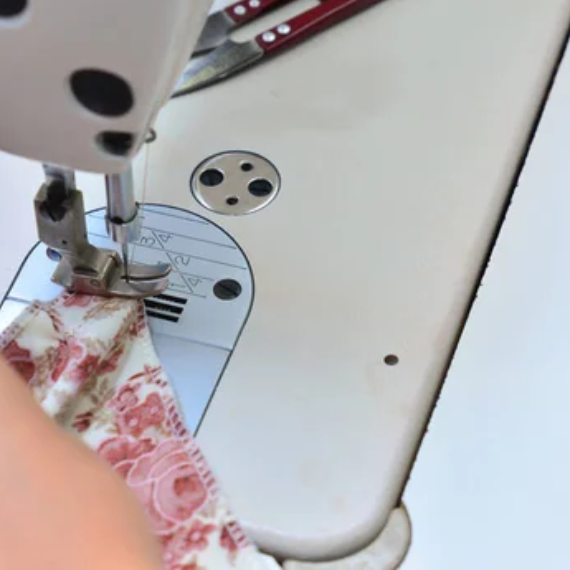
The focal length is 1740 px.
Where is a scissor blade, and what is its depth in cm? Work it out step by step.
Position in the image: (218, 65)
Edges: (172, 95), (258, 45)
Span in pixels = √((258 - 172)² + (95 - 45)²) = 99 px
Physical span ≈ 2.8 cm
Depth = focal length · physical span / span in pixels = 1740 · 2.8 / 99 = 49.2 cm
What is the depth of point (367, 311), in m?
0.438
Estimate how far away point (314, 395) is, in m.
0.423
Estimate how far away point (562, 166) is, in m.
0.471
